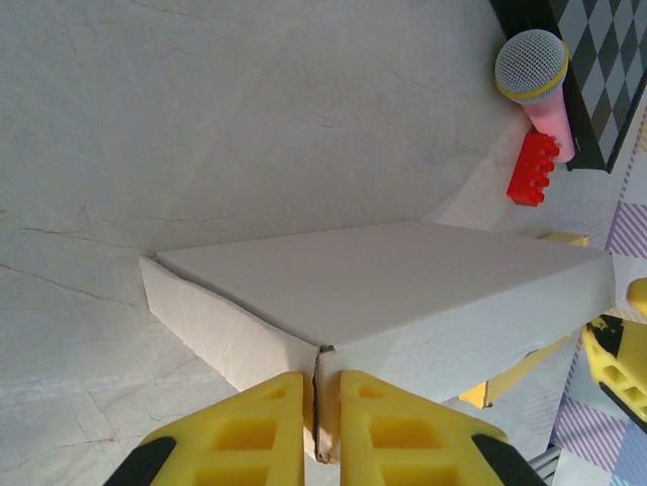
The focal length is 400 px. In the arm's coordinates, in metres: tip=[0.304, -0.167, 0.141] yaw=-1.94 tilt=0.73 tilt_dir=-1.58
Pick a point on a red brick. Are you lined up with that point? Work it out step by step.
Red brick: at (533, 167)
Spot straight below the gripper: (248, 345)
Error right in the picture: about 0.349 m
Error up in the picture: about 0.043 m
Picture right, in the arm's axes = (cos(yaw), sin(yaw)) = (cos(-1.94), sin(-1.94)) = (-0.361, -0.933)
Picture up, in the arm's axes = (-sin(yaw), cos(yaw)) = (0.933, -0.361)
Move = error right * picture right + error up * picture up = 0.349 * (-0.361, -0.933) + 0.043 * (0.933, -0.361) = (-0.086, -0.341) m
Target = tip + move = (0.304, -0.167) + (-0.086, -0.341) = (0.218, -0.508) m
Distance to move = sqrt((-0.086)^2 + (-0.341)^2) = 0.352 m
Lined up (within 0.02 m)? 0.352 >= 0.02, so no
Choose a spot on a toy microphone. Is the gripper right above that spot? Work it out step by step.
Toy microphone: at (533, 76)
Spot straight below the gripper: (248, 345)
Error right in the picture: about 0.276 m
Error up in the picture: about 0.112 m
Picture right, in the arm's axes = (cos(yaw), sin(yaw)) = (cos(-1.94), sin(-1.94)) = (-0.361, -0.933)
Picture up, in the arm's axes = (-sin(yaw), cos(yaw)) = (0.933, -0.361)
Move = error right * picture right + error up * picture up = 0.276 * (-0.361, -0.933) + 0.112 * (0.933, -0.361) = (0.005, -0.298) m
Target = tip + move = (0.304, -0.167) + (0.005, -0.298) = (0.309, -0.465) m
Distance to move = sqrt(0.005^2 + (-0.298)^2) = 0.298 m
Lined up (within 0.02 m)? 0.298 >= 0.02, so no
